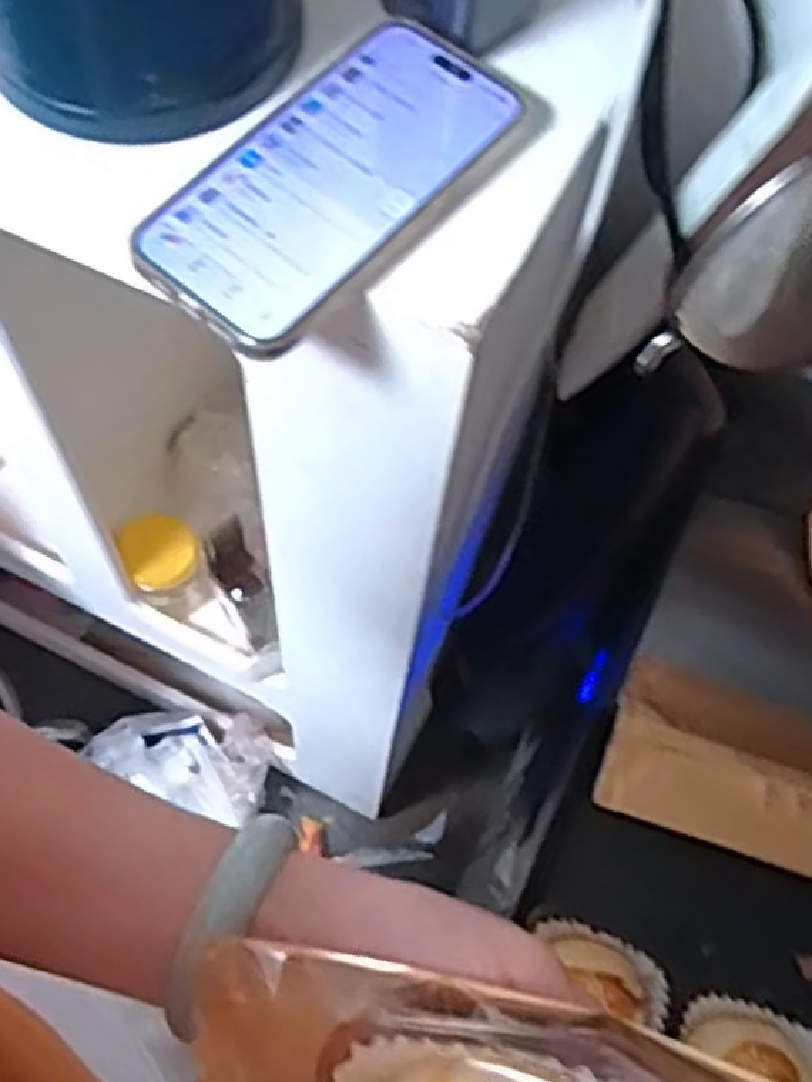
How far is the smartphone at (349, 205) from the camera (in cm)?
41.7
